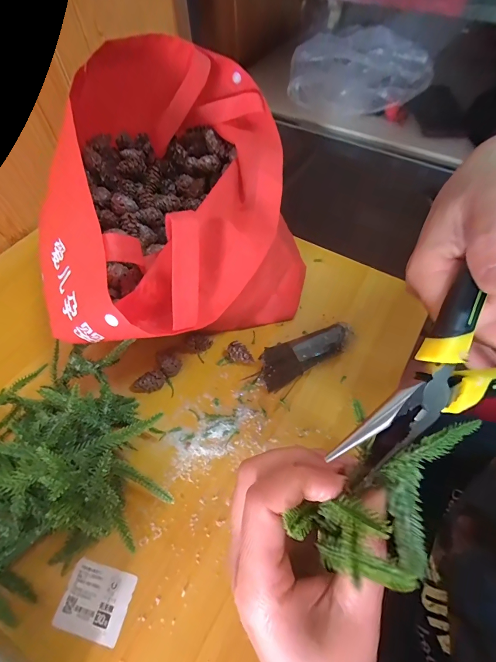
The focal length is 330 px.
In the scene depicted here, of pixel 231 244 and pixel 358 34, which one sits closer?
pixel 231 244

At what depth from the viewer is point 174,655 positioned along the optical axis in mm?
266

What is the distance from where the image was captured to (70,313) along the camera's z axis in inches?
11.29

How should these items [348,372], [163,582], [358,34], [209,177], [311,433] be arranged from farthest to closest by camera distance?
1. [358,34]
2. [209,177]
3. [348,372]
4. [311,433]
5. [163,582]

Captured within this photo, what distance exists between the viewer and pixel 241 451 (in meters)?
0.351

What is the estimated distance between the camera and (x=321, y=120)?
0.608 metres

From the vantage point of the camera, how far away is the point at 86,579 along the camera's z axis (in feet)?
0.970

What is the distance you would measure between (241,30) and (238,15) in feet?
0.087

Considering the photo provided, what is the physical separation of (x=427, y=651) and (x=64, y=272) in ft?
1.378

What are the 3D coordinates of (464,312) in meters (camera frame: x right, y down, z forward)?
(0.097, -0.008, 0.149)

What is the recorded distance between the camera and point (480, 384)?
0.149 meters

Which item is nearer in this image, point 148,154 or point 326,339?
point 326,339

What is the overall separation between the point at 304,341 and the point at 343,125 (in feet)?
1.507

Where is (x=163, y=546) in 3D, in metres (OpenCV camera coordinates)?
(-0.078, 0.199, 0.307)

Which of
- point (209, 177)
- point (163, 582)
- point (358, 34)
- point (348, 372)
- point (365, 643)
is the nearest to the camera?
point (365, 643)

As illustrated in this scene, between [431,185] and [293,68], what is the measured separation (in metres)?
0.326

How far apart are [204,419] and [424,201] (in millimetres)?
622

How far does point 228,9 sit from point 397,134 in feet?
1.470

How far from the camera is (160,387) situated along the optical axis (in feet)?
1.253

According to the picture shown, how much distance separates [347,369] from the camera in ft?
1.310

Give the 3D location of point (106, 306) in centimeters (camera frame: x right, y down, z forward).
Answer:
(-10.9, -1.9, 25.6)

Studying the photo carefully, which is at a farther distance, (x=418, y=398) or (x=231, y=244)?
(x=231, y=244)

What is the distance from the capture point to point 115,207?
0.398 m
